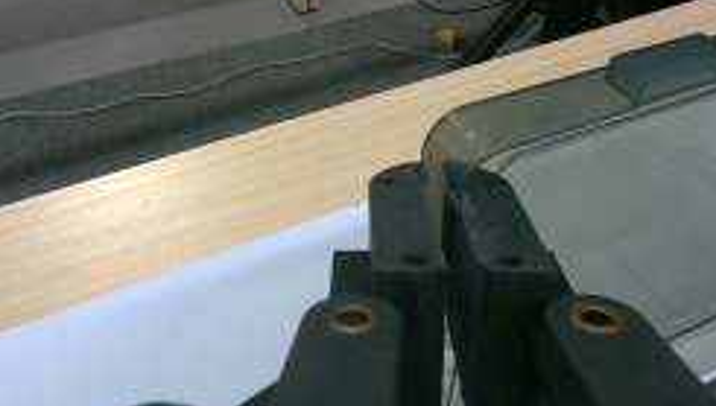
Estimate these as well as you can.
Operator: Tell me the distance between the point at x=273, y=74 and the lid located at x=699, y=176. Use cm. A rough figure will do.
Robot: ~142 centimeters.
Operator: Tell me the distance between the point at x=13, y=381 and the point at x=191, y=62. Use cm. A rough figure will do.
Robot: ~139 centimeters.
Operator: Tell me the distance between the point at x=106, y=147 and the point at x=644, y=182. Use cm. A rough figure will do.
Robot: ~132 centimeters.
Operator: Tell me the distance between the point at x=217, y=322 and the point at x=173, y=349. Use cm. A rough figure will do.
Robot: ~2 centimeters.
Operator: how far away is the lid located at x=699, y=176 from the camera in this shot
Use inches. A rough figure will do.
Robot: ~7 inches.
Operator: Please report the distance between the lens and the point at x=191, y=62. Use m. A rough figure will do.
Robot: ~1.55 meters.
